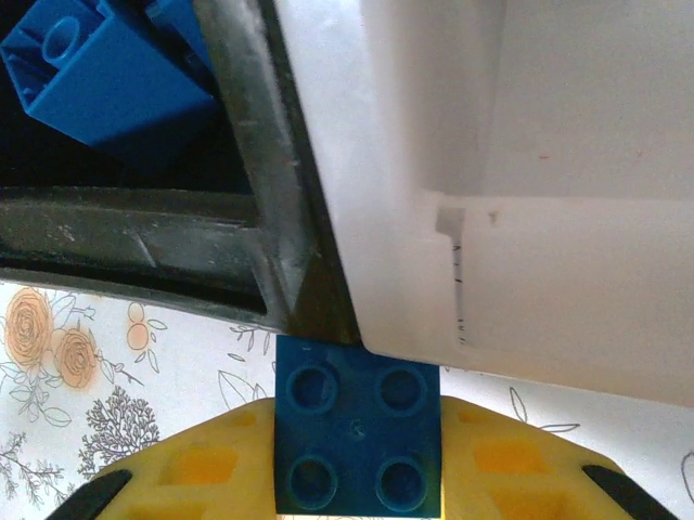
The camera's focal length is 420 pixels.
For this image, is the camera closer to the spot at pixel (86, 220) or not, when compared with the spot at pixel (262, 341)?
(A) Yes
(B) No

A

Is the spot at pixel (43, 425) in excess of 40cm from the lens?
(A) Yes
(B) No

B

how far away is the spot at pixel (322, 256) from the camera in this shot
(A) 6.2cm
(B) 4.1cm
(C) 9.4cm

A

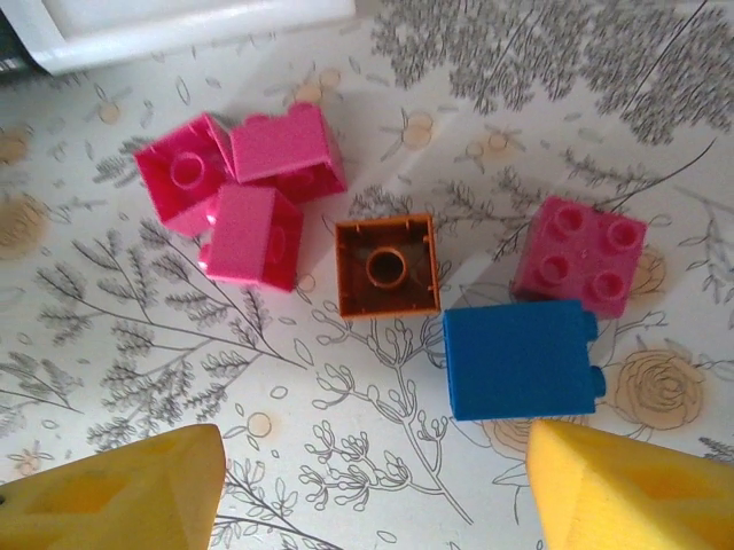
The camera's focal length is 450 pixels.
For this image, is the camera closer to the spot at pixel (630, 392) or not, when compared with the spot at pixel (264, 41)?
(A) No
(B) Yes

B

Is the spot at pixel (410, 181) in excess of 40cm from the lens?
(A) Yes
(B) No

B

how far away is the spot at pixel (86, 18) from the camera in this shot
(A) 15.7cm
(B) 8.4cm

A

